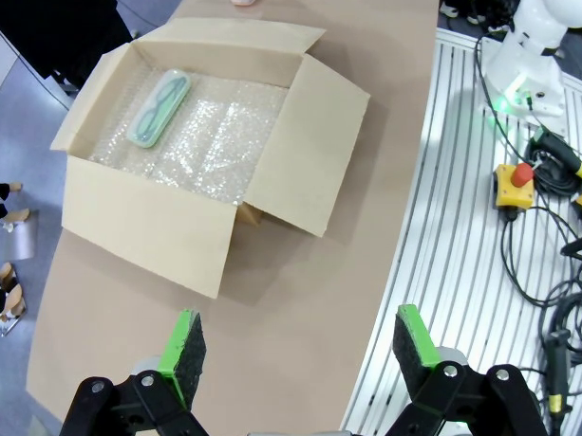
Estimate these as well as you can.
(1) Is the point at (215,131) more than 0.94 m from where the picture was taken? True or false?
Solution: False
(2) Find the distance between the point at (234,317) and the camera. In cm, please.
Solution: 48.8
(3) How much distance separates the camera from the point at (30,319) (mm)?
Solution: 1536
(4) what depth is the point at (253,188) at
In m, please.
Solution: 0.420
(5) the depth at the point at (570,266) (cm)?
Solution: 55.5
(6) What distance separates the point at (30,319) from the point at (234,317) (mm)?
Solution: 1836
